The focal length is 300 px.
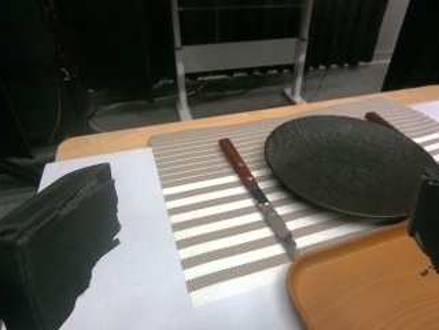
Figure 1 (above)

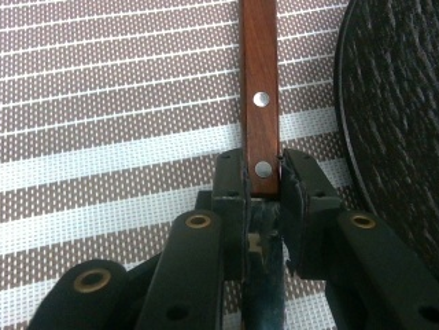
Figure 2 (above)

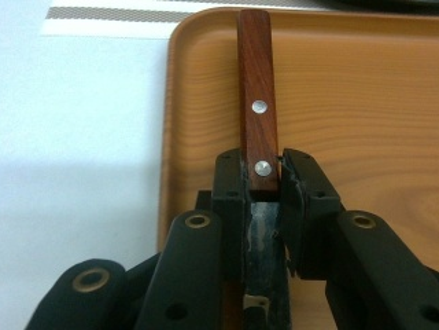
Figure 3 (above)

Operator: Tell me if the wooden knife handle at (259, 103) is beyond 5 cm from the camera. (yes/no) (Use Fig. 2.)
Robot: yes
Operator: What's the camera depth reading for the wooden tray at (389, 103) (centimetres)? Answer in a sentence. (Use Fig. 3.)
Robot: The distance from the camera to the wooden tray at (389, 103) is 15.4 cm.
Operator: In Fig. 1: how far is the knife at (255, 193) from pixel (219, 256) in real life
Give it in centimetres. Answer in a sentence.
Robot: distance from pixel (219, 256) to the knife at (255, 193) is roughly 8.8 cm
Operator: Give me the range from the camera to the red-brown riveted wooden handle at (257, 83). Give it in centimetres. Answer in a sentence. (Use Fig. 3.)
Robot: From the lens, the red-brown riveted wooden handle at (257, 83) is about 11.1 cm away.
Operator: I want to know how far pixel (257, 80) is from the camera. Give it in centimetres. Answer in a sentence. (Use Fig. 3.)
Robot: The depth of pixel (257, 80) is 11.2 cm.
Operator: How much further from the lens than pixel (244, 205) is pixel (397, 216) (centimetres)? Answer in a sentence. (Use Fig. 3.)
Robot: Measured from the camera, pixel (397, 216) sits behind pixel (244, 205) by 4.5 cm.
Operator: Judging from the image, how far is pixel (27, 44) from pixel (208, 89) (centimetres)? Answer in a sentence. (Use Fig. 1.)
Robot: The actual distance between pixel (27, 44) and pixel (208, 89) is close to 122.9 cm.
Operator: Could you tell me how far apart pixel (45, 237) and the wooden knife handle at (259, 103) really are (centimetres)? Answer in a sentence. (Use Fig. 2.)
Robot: Going straight from pixel (45, 237) to the wooden knife handle at (259, 103) covers 8.8 cm.
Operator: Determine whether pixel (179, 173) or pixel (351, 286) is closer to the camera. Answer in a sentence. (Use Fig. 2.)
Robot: Of pixel (351, 286) and pixel (179, 173), the one nearer the lens is pixel (351, 286).
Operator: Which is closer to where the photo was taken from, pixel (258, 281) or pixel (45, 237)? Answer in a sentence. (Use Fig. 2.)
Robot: Checking pixel (258, 281) against pixel (45, 237), the one with less depth is pixel (258, 281).
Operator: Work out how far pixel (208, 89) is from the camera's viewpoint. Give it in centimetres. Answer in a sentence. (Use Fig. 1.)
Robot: Pixel (208, 89) appears at a camera distance of 222.9 cm.
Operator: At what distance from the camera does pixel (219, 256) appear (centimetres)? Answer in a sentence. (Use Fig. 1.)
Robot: Pixel (219, 256) has a depth from the camera of 27.5 cm.
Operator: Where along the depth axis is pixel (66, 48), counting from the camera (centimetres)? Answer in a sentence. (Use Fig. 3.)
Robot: From the lens, pixel (66, 48) is about 16.7 cm away.
